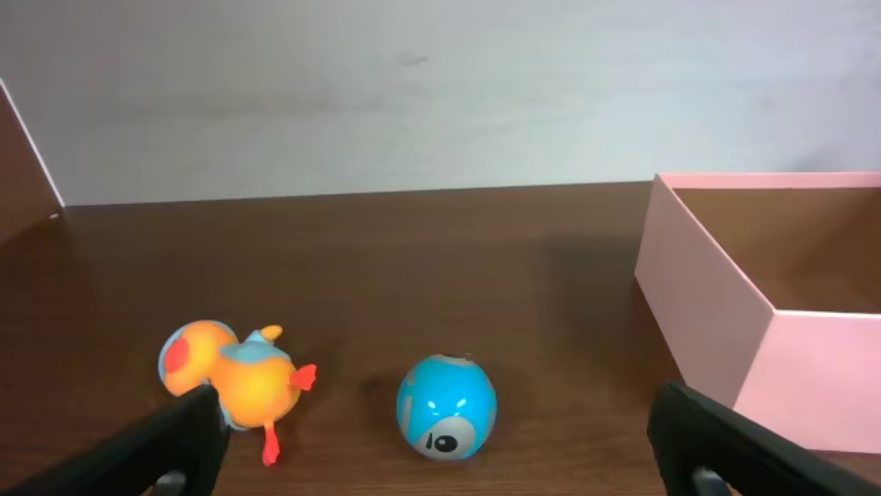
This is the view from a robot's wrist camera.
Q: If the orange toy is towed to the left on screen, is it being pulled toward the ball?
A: No.
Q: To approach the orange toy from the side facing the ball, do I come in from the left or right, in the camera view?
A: Right.
